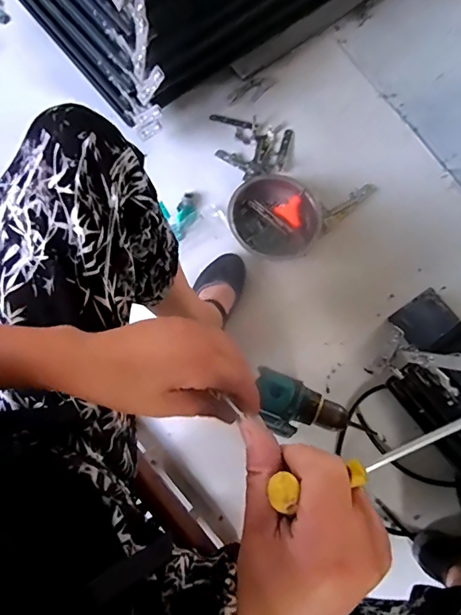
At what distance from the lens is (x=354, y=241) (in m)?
1.00

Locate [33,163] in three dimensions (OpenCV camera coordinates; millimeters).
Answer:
(-198, -145, 473)

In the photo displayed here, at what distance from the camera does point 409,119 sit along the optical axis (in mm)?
1097

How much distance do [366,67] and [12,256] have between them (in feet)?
3.19

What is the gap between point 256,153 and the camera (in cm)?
103.0

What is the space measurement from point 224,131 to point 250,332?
1.478 feet

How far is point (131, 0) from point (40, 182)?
1.141 ft

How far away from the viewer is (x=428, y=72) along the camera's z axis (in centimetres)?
113.0

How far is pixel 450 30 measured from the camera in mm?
1160

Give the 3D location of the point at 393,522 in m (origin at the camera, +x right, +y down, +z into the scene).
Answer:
(0.294, 0.391, 0.855)

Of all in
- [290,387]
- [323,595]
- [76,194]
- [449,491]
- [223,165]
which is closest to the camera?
[323,595]

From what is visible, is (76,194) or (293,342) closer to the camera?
(76,194)

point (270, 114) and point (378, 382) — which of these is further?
point (270, 114)

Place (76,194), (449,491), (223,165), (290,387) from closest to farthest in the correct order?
(76,194) → (290,387) → (449,491) → (223,165)

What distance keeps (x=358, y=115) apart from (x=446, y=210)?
0.928 feet

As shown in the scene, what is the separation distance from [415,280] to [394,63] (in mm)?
523

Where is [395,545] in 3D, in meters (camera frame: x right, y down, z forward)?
(0.303, 0.438, 0.867)

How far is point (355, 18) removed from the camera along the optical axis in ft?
3.78

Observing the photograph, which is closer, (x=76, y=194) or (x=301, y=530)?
(x=301, y=530)

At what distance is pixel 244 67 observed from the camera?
1053mm

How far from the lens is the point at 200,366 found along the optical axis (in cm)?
32.0

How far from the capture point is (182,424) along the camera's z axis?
0.87m

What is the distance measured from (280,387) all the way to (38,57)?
0.95 m
